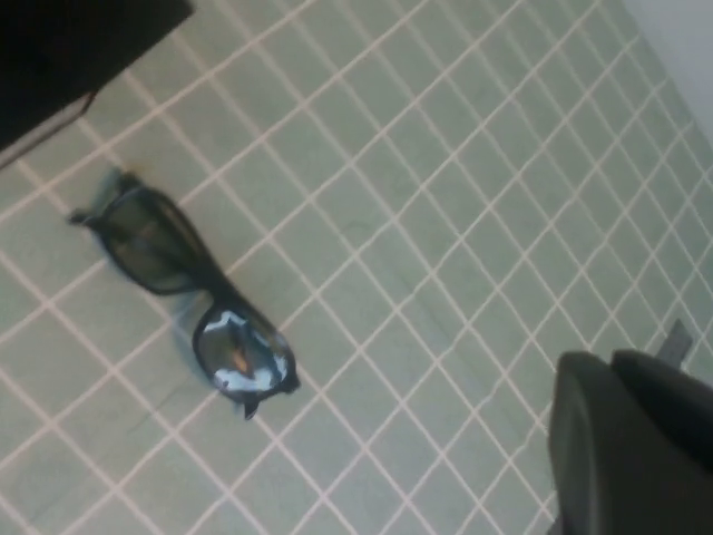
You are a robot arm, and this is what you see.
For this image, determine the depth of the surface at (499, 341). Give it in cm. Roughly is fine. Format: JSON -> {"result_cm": 50}
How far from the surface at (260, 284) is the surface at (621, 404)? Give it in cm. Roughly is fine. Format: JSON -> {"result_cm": 32}
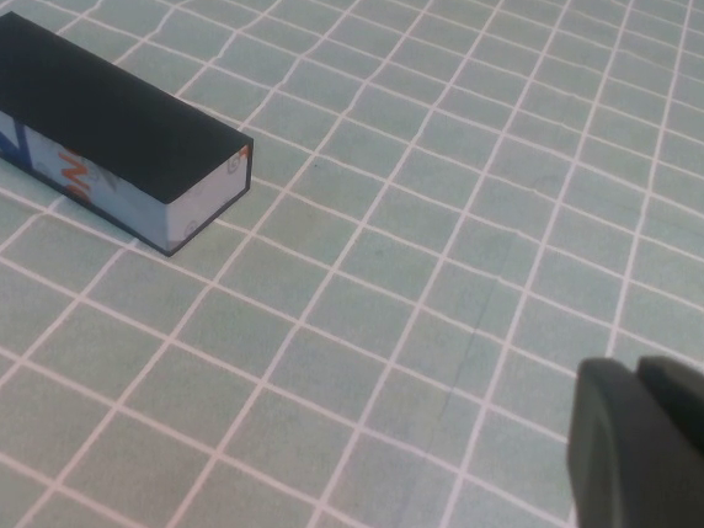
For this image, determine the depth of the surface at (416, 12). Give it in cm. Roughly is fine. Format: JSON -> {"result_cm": 58}
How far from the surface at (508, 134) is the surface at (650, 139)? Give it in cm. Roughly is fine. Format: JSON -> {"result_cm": 10}
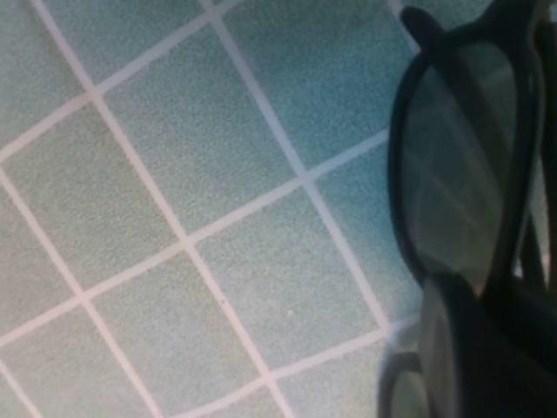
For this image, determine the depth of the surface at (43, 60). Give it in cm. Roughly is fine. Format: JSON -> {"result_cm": 15}
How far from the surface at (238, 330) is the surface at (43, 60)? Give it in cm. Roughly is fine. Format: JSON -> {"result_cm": 9}
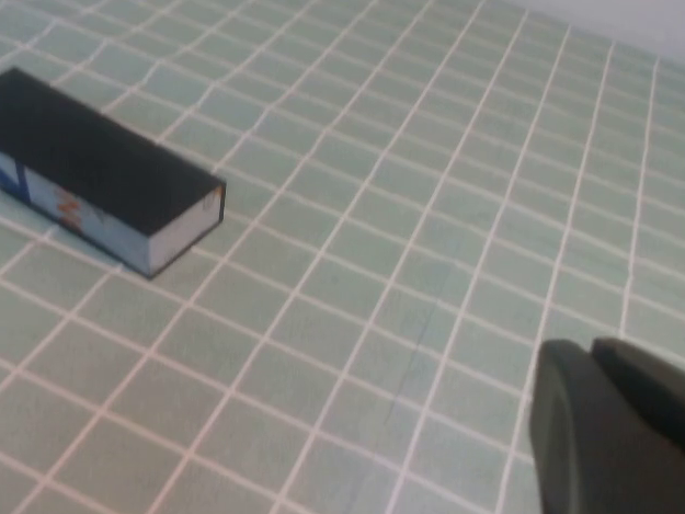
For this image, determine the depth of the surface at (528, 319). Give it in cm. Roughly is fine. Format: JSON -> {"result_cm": 42}
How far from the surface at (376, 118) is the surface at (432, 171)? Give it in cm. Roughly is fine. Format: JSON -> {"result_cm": 7}
